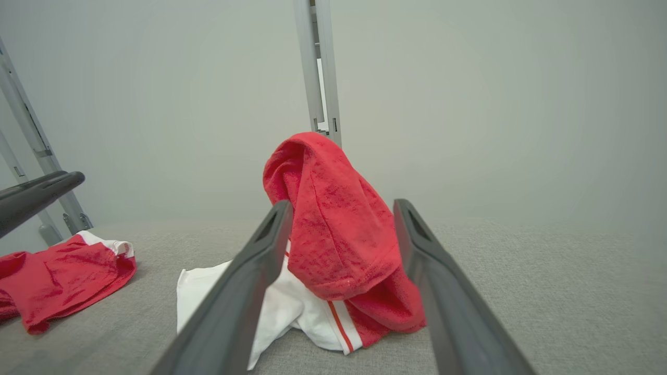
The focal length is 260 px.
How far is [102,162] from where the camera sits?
2.825 ft

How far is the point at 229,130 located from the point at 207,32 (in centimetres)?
25.4

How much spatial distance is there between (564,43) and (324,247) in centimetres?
69.3

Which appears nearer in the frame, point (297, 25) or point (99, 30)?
point (297, 25)

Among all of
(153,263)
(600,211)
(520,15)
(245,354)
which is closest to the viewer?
(245,354)

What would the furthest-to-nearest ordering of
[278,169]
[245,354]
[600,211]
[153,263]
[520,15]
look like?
[600,211] → [520,15] → [153,263] → [278,169] → [245,354]

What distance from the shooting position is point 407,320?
0.214 metres

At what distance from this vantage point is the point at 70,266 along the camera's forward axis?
332 mm

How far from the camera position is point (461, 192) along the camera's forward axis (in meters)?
0.693

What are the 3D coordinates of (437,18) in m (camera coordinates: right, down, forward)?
(0.227, -0.367, 0.550)

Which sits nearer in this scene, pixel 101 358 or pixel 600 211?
pixel 101 358

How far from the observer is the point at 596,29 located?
50.4cm

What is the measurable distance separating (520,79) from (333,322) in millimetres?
650

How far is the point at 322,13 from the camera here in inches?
23.03

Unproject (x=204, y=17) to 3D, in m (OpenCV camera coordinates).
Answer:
(-0.326, -0.427, 0.633)

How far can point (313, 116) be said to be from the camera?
69.1cm

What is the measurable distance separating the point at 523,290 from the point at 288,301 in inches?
9.78

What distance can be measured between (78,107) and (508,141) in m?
1.270

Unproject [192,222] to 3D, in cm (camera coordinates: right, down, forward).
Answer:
(-28.4, 7.1, 51.3)

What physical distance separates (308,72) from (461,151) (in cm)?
43.6

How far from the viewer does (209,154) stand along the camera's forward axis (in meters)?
0.784

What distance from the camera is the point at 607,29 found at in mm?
499

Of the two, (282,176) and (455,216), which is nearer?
(282,176)
